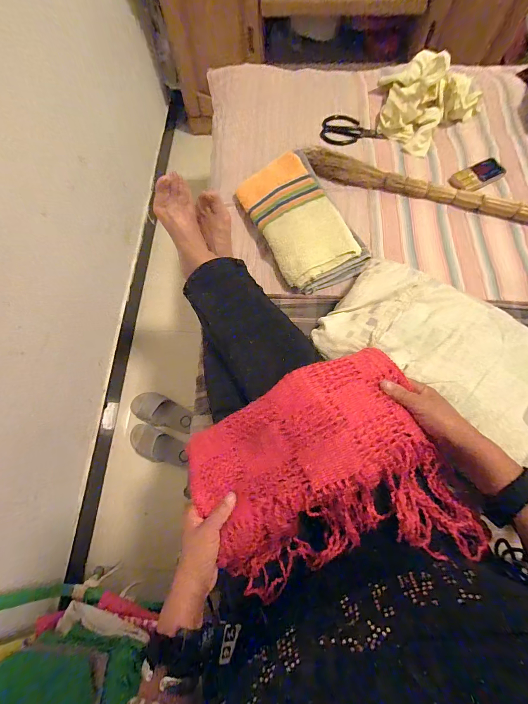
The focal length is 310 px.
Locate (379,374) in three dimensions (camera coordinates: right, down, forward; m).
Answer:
(0.169, 0.034, 0.453)

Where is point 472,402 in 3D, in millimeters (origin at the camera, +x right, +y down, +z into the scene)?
(313, 76, 463)

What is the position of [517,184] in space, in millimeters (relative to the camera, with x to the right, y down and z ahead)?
(594, -391, 722)

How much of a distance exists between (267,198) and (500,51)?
1.234m

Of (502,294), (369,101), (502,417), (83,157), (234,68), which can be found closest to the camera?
(502,417)

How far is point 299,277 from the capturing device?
652 mm

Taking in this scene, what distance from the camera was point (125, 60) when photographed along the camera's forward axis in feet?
4.264

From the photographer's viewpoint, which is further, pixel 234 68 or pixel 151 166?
pixel 151 166

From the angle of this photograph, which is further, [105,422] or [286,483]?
[105,422]

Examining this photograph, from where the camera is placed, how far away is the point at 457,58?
117.5 cm

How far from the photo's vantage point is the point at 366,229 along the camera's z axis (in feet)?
2.319

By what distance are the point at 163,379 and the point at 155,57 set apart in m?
1.437

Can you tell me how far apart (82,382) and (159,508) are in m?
0.488

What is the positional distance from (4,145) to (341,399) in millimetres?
1191

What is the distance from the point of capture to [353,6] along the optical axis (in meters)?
1.197

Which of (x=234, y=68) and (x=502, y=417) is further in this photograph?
(x=234, y=68)

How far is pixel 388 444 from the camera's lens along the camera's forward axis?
39.0cm

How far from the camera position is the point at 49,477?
2.635 feet

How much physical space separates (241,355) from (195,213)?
320 millimetres

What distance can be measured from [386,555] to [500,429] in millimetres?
242

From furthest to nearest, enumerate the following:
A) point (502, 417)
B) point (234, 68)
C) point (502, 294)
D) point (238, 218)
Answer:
point (234, 68) → point (238, 218) → point (502, 294) → point (502, 417)

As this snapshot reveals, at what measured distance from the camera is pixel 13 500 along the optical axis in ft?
2.285

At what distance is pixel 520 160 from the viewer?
0.736 meters
